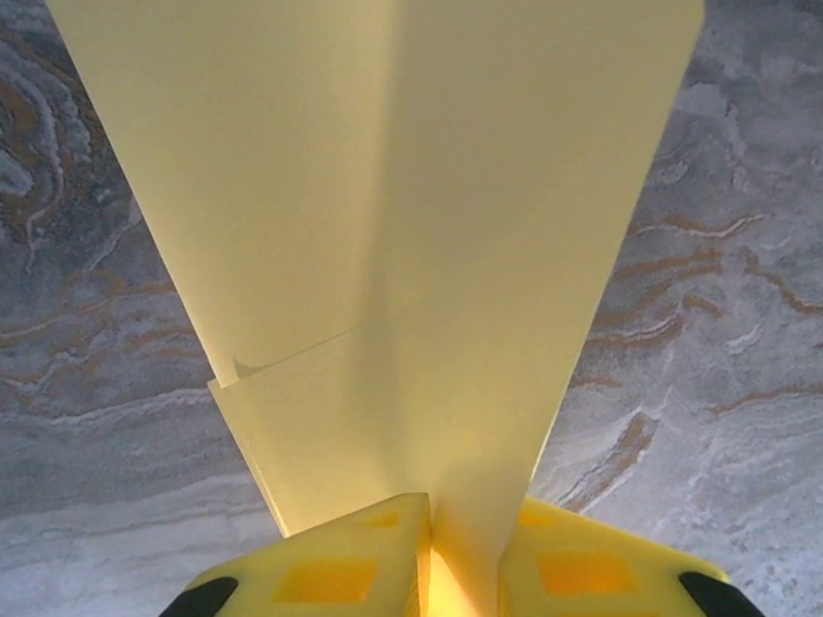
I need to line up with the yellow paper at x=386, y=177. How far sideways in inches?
0.5 in left
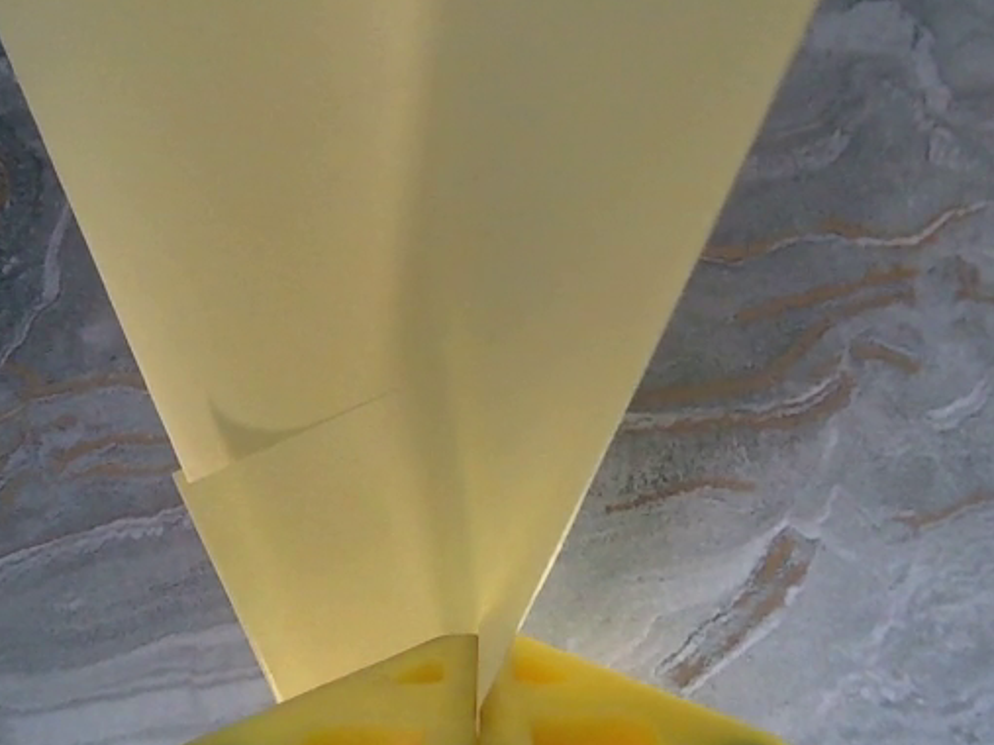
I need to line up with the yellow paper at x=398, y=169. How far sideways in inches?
0.4 in left
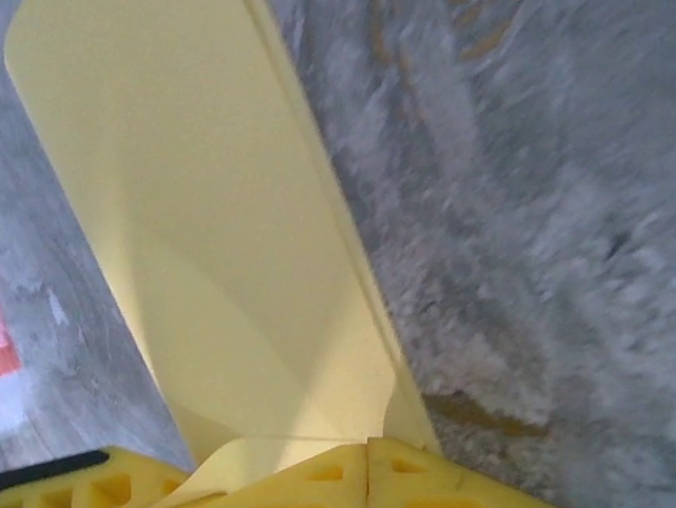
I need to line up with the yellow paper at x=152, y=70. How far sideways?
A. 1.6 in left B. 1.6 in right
A.
